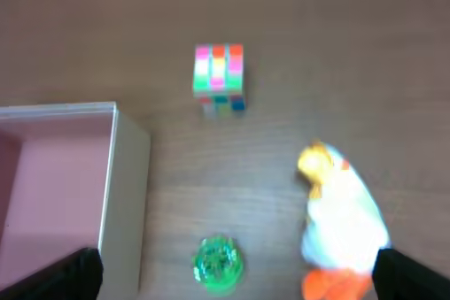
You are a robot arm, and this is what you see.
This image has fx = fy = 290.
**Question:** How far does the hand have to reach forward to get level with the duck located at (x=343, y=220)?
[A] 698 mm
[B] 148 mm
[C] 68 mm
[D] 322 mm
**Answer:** [B] 148 mm

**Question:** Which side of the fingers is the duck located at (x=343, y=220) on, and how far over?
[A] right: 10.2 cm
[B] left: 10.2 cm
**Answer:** [A] right: 10.2 cm

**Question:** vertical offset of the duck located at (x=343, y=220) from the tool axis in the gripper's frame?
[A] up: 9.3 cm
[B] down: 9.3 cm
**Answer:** [B] down: 9.3 cm

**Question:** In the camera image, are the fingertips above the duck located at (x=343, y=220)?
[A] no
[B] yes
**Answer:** [A] no

